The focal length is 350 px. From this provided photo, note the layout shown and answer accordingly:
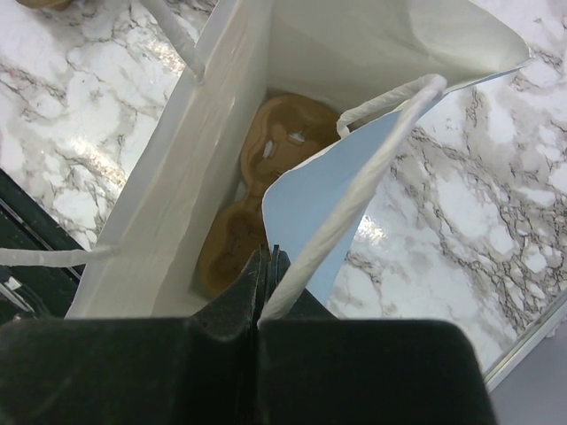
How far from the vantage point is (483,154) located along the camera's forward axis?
1.256ft

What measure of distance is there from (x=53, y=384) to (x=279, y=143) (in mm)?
353

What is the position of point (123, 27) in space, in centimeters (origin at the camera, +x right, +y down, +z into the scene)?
(-19.0, -21.8, 40.3)

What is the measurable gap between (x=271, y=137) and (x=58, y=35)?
11.34 inches

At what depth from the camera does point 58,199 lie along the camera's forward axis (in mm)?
405

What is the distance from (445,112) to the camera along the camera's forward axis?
0.39 metres

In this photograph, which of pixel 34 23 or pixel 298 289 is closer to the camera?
pixel 298 289

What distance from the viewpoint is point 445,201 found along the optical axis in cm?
38.5

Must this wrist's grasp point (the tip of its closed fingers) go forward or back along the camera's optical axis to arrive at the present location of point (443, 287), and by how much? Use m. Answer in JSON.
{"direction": "forward", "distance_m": 0.235}

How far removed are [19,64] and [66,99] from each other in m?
0.07

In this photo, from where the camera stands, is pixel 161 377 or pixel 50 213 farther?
pixel 50 213

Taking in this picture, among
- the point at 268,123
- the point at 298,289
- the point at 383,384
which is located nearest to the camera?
the point at 383,384

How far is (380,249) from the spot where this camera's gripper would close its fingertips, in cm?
26.4

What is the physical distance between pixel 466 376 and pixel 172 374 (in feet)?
0.09

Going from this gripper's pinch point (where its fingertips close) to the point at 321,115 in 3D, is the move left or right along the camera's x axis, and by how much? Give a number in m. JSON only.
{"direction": "right", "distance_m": 0.043}

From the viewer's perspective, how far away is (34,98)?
408 millimetres

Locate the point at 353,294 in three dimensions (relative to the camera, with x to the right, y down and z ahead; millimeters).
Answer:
(75, 90, 389)

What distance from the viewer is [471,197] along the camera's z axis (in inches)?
15.09

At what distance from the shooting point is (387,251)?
38.8cm

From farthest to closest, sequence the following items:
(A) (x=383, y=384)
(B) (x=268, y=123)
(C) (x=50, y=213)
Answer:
(C) (x=50, y=213)
(B) (x=268, y=123)
(A) (x=383, y=384)

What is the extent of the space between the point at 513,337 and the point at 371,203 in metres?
0.22

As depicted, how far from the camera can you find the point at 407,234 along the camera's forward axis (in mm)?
387

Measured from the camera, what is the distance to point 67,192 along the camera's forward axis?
405 millimetres

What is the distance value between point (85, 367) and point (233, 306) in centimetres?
5.7

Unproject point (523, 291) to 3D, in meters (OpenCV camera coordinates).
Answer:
(0.262, 0.086, 0.380)

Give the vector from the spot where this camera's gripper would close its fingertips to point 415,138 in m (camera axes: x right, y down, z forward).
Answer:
(0.151, -0.104, 0.237)

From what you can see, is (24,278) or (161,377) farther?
(24,278)
